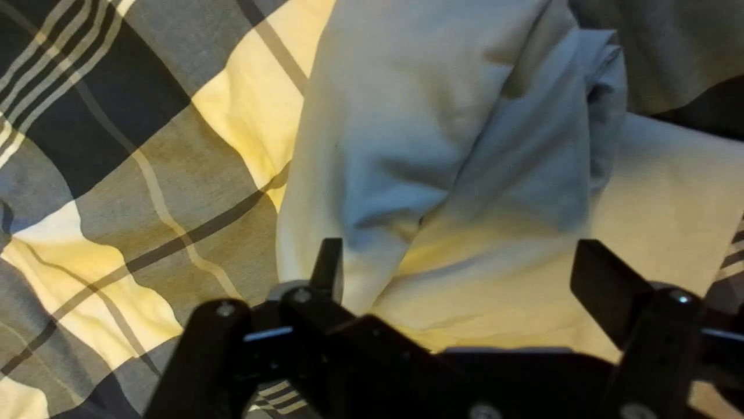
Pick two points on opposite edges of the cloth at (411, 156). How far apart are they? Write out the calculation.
Physical size ≈ 15.1 cm
Edge pixels: (294, 157), (614, 155)
Size in the image = √((614 − 294)² + (157 − 155)²) = 320 px
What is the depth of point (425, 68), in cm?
17.6
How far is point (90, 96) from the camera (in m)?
0.31
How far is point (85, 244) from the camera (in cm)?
36.9
